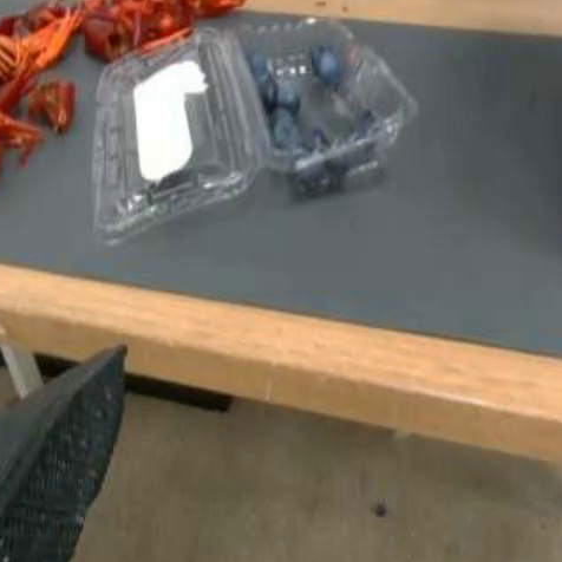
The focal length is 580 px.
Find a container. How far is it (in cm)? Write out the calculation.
Pixel: (183, 123)
Edges: (94, 149), (398, 80)
Apparent size = sqrt((398 - 94)^2 + (149 - 80)^2) = 312 px
True size ≈ 21.3 cm
Distance from the camera = focal length * true size / apparent size = 580 * 21.3 / 312 = 39.6 cm
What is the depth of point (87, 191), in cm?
38.0
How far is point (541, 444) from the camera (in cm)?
26.4
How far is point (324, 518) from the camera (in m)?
1.151
